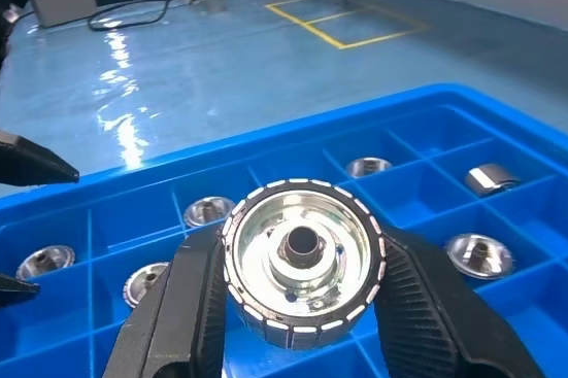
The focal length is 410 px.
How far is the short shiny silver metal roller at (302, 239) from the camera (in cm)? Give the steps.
Actual span ≈ 3.7 cm
Edges: (299, 179), (310, 349)
Span in pixels = √((310 - 299)² + (349 - 179)²) = 170 px
Distance from the camera = focal length × actual span / span in pixels = 410 × 3.7 / 170 = 8.9 cm
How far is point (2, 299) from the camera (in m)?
0.152
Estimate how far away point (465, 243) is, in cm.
21.2
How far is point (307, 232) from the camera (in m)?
0.086
